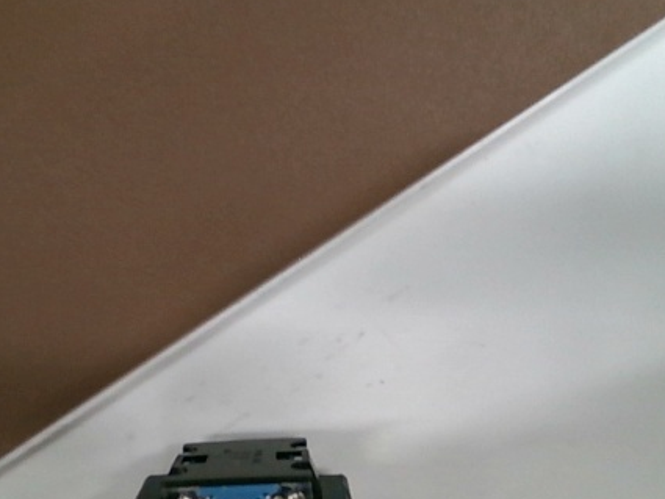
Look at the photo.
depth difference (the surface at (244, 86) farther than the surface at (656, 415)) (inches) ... 2.5
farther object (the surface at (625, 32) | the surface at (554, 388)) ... surface at (625, 32)
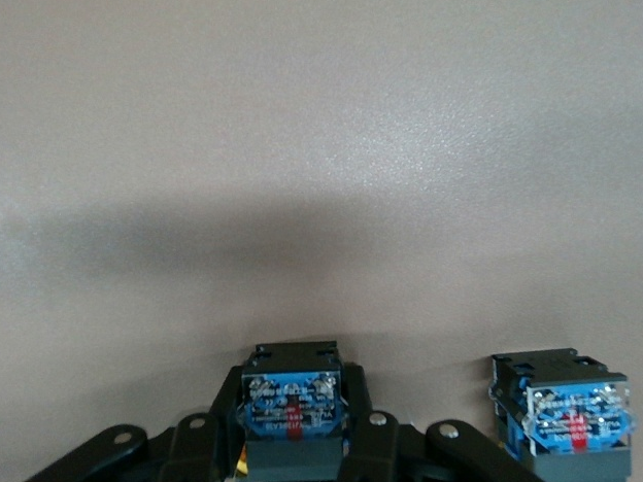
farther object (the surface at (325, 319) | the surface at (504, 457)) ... surface at (325, 319)
